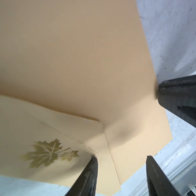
[INFO] pixel <173, 151> vs the letter paper at <6, 135> closest: the letter paper at <6, 135>
[INFO] the envelope at <57, 59> camera depth: 2.0 inches
[INFO] lens-to-pixel <21, 16> distance: 1.7 inches
[INFO] spatial distance the envelope at <57, 59> to the letter paper at <6, 135>: 1.8 inches
[INFO] dist pixel <173, 151> to pixel <193, 23>: 7.2 inches
[INFO] lens-to-pixel <121, 81> distance: 2.6 inches
[INFO] camera-to-pixel <12, 111> distance: 2.3 inches
